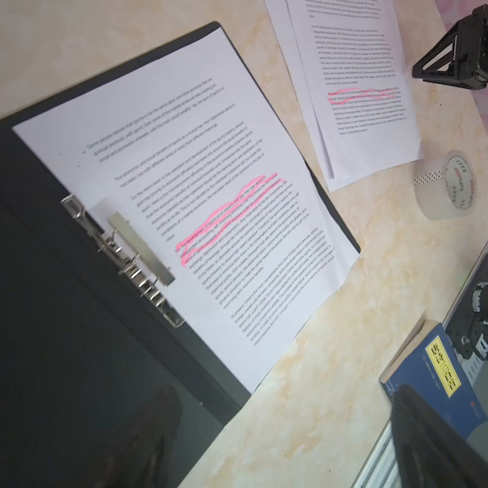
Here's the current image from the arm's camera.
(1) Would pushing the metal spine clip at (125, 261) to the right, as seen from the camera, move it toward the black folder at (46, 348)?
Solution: no
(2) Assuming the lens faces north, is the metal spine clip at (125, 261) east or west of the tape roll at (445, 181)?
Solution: west
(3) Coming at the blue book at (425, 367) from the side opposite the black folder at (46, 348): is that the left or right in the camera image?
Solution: right
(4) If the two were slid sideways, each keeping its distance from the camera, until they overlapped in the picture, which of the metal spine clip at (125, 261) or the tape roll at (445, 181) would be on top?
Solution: the metal spine clip
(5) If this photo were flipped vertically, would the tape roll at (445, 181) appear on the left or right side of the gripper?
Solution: right
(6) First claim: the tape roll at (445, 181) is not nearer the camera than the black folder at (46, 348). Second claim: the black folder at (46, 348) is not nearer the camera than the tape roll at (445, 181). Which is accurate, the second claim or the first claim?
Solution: the first claim
